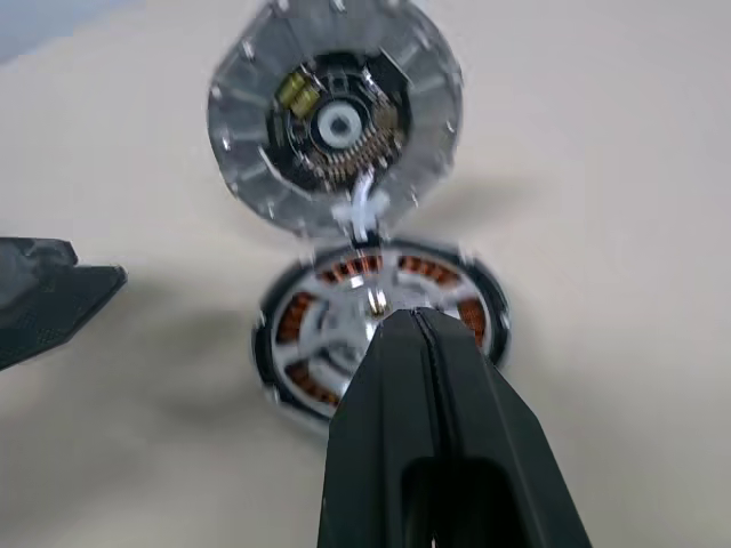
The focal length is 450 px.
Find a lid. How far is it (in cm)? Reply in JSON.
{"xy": [336, 96], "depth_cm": 15.9}
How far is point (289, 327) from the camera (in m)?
0.170
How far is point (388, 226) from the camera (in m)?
0.192
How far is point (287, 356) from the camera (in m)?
0.161
